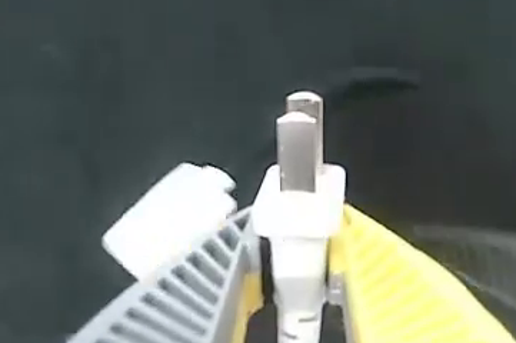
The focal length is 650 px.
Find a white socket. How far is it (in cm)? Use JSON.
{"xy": [167, 217], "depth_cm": 29.3}
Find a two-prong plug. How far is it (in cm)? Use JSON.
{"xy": [296, 190], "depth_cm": 12.1}
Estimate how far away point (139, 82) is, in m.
0.315
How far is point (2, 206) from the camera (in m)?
0.279
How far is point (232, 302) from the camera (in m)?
0.108
